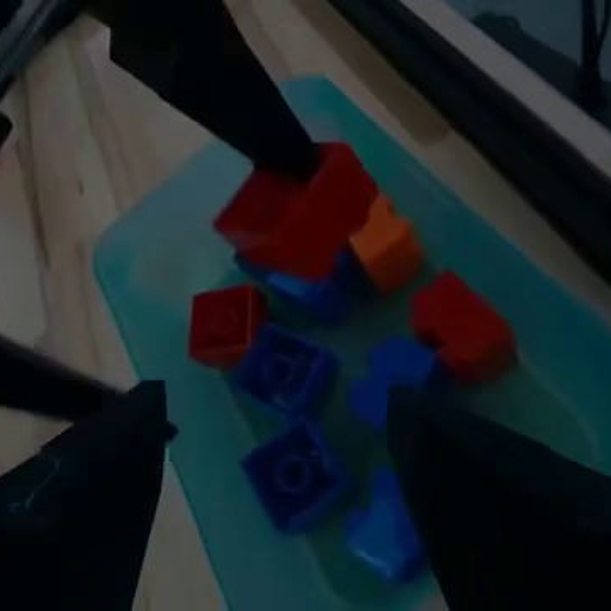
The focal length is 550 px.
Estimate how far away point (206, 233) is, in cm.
26.1
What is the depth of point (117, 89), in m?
0.43
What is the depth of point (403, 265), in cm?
22.5
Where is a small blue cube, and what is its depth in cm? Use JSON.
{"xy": [381, 533], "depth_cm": 17.3}
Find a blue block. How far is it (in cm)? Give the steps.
Position in the image: (294, 469)
Endpoints: (273, 439), (322, 519)
Apparent size = √((322 - 273)² + (519 - 439)²) = 94 px
Physical size ≈ 3.4 cm
Distance = focal length × physical size / apparent size = 550 × 3.4 / 94 = 19.9 cm
